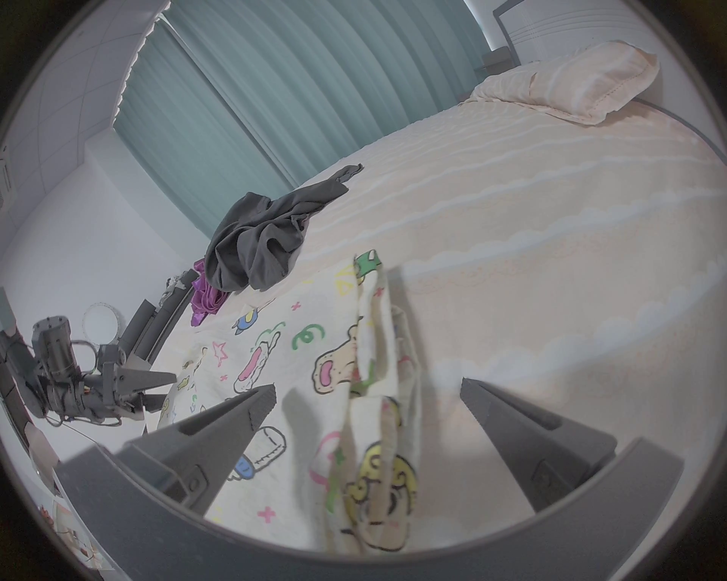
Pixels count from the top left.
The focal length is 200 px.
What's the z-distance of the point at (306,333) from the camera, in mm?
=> About 115 mm.
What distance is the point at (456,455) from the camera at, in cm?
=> Its depth is about 6.0 cm.
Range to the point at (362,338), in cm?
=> Depth: 9.2 cm.
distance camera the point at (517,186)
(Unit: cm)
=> 13.5 cm, roughly.
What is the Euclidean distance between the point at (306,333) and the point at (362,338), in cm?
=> My estimate is 4.1 cm.
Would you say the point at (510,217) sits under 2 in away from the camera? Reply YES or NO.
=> NO.
